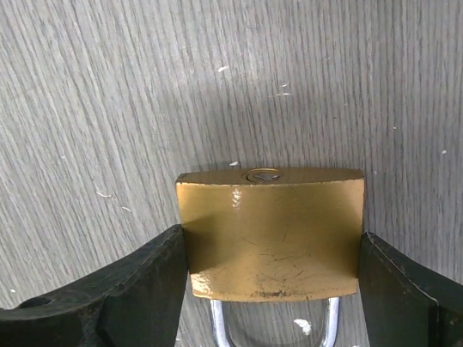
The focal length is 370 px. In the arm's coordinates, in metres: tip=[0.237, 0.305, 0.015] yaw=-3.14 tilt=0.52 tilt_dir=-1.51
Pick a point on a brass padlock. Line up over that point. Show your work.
Brass padlock: at (272, 220)
Going straight down, the gripper lands at: (273, 238)
Error right in the image ≈ 0.000 m
Error up in the image ≈ 0.017 m
Image right, in the arm's axes = (cos(yaw), sin(yaw)) = (cos(-3.14), sin(-3.14)) = (-1.000, -0.002)
Image up, in the arm's axes = (-sin(yaw), cos(yaw)) = (0.002, -1.000)
Move = error right × image right + error up × image up = 0.000 × (-1.000, -0.002) + 0.017 × (0.002, -1.000) = (0.000, -0.017) m
Goal = tip + move = (0.237, 0.305) + (0.000, -0.017) = (0.237, 0.288) m
Distance to move = √(0.000² + (-0.017)²) = 0.017 m
Lined up already (within 0.02 m)? 0.017 < 0.02, so yes
